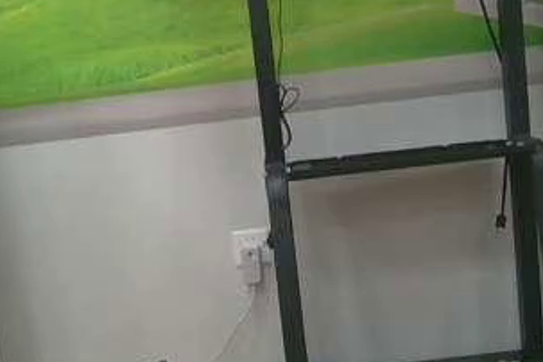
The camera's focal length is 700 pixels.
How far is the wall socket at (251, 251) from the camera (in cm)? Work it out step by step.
Real size ≈ 12.5 cm
Edges: (248, 230), (256, 284)
Size in pixels = √((256 − 248)² + (284 − 230)²) = 55 px
Depth = focal length × real size ÷ size in pixels = 700 × 12.5 ÷ 55 = 159.1 cm
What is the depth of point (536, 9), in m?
1.534
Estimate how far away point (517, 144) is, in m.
1.329
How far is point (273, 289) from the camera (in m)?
1.660
